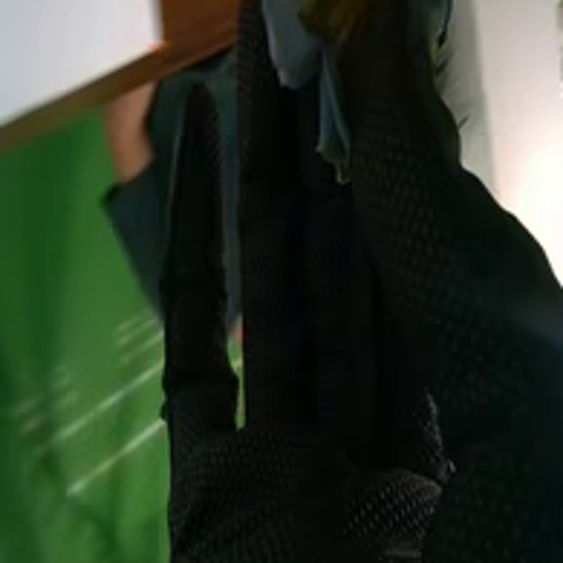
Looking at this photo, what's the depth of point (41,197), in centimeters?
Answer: Estimated at 104.4 centimeters.
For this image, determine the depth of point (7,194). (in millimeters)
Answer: Point (7,194) sits about 1020 millimeters away.
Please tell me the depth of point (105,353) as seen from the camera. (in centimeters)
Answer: Close to 112.9 centimeters.
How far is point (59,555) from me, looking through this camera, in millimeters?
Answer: It's about 1103 millimeters away.
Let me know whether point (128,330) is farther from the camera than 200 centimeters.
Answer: nope
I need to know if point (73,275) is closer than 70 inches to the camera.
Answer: yep
